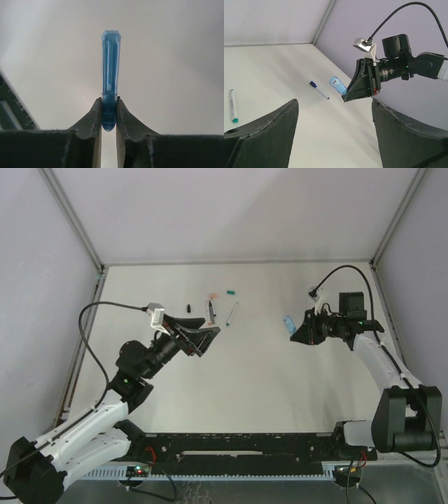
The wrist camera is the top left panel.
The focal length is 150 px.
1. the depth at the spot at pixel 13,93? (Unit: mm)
447 mm
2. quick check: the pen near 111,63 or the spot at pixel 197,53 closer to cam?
the pen near 111,63
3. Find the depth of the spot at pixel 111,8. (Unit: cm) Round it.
31 cm
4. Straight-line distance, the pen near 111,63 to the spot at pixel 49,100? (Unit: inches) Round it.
13 in
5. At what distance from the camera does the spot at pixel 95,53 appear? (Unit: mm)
323 mm
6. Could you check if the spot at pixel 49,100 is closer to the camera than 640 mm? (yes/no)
yes
